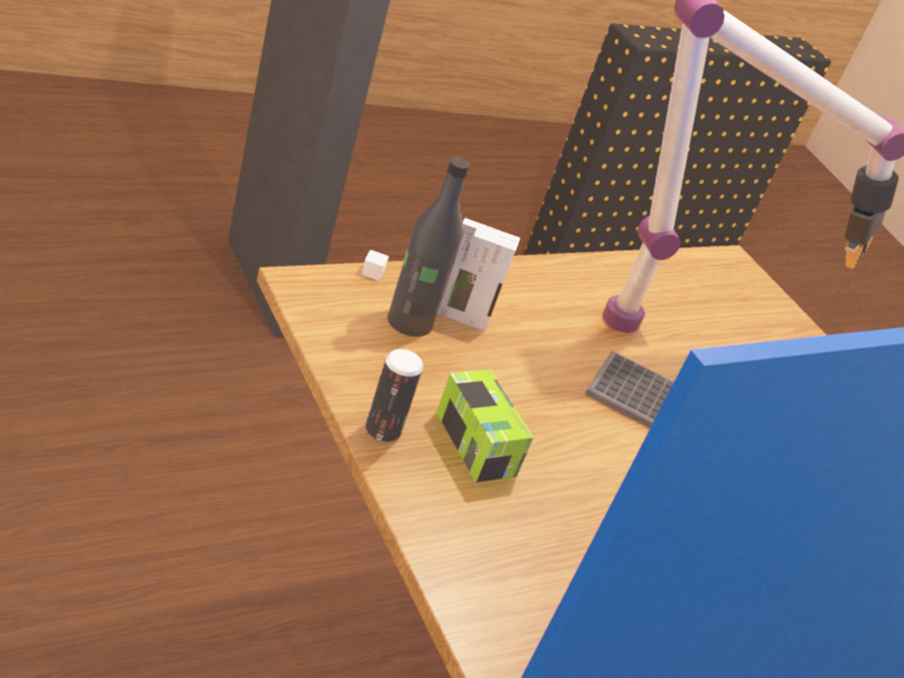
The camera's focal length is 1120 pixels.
* **object width the can near (394, 395):** 0.05 m
* **the box near (478, 274) physical width:** 0.08 m
* **width across the bottle near (430, 258):** 0.07 m
* **camera depth of the box near (478, 274):** 1.79 m
